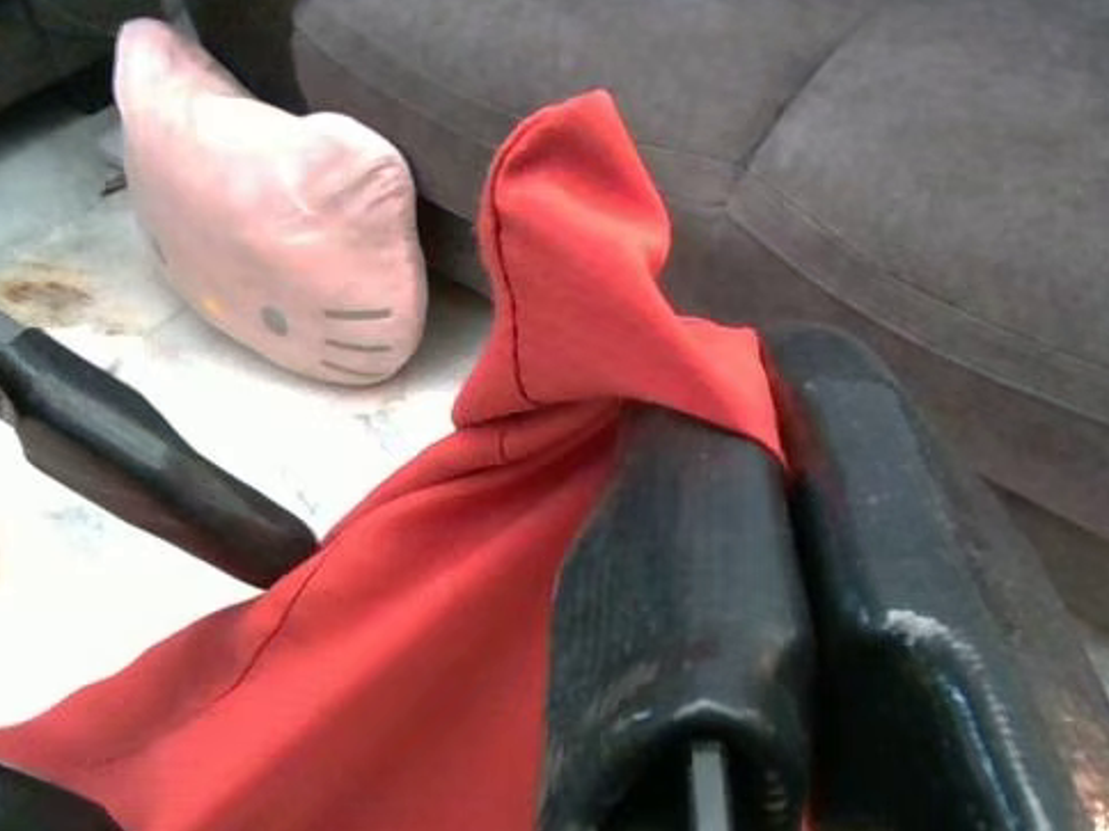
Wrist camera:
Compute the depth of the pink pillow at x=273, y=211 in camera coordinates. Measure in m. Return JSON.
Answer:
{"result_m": 0.953}
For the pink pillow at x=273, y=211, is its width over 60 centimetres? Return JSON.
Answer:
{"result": false}
